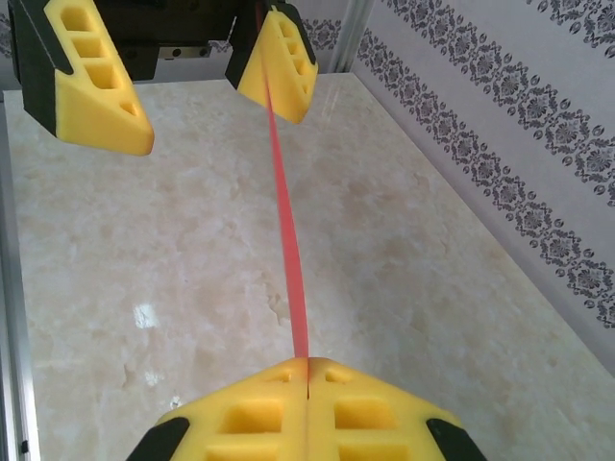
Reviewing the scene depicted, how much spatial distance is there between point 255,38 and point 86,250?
15.00 inches

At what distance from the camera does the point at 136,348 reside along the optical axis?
0.422 m

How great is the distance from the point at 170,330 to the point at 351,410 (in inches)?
16.39

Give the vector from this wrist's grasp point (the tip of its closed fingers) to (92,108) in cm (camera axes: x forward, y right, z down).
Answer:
(4.3, -7.9, -8.1)

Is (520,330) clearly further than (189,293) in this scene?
Yes

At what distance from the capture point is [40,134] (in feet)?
1.854

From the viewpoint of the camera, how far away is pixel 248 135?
0.681 metres

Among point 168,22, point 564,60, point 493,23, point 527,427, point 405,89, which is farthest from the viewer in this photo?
point 405,89

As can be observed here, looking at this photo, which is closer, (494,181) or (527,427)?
(527,427)

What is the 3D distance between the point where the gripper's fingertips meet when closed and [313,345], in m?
0.398

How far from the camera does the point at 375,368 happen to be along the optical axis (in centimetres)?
47.9

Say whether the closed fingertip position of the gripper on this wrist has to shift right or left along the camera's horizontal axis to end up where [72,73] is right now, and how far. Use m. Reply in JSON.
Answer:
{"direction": "left", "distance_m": 0.084}

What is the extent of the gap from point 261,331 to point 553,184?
488mm

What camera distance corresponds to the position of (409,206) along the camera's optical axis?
67.6 cm

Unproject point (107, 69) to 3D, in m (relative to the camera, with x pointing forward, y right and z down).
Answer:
(0.141, -0.076, -0.062)

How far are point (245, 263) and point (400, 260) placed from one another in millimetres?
242

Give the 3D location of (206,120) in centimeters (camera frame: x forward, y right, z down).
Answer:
(67.8, -18.3, -20.6)

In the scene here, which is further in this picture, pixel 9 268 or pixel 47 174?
pixel 47 174

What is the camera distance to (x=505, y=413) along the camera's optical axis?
486mm

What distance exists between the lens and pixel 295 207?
60.7 cm

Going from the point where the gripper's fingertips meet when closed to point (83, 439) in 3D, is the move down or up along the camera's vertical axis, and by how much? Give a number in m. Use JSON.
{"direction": "down", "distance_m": 0.162}

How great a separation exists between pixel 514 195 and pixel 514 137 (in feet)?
0.313

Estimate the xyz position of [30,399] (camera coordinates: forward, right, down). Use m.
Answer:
(0.372, -0.276, 0.164)

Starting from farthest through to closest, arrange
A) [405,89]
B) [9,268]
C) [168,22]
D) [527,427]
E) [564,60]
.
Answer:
[405,89] → [564,60] → [527,427] → [9,268] → [168,22]

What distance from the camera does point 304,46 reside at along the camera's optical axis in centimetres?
22.0

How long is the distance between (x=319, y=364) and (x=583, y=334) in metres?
0.668

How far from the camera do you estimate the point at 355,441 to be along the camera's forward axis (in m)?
0.058
